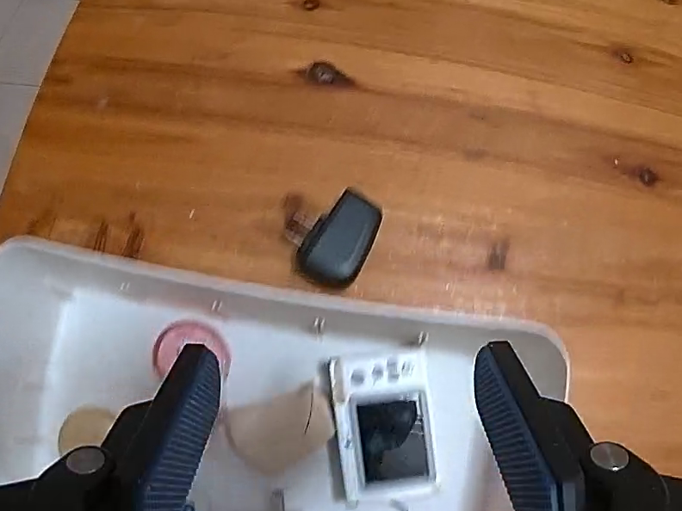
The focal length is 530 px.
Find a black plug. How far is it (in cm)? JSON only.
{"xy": [339, 239], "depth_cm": 31.4}
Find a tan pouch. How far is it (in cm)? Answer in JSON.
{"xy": [277, 431], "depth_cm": 27.7}
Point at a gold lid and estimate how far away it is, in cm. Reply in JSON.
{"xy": [88, 431], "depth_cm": 27.9}
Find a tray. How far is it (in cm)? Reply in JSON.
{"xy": [6, 349], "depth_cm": 25.6}
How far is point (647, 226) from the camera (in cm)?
34.6
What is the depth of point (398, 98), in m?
0.373
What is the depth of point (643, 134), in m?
0.370
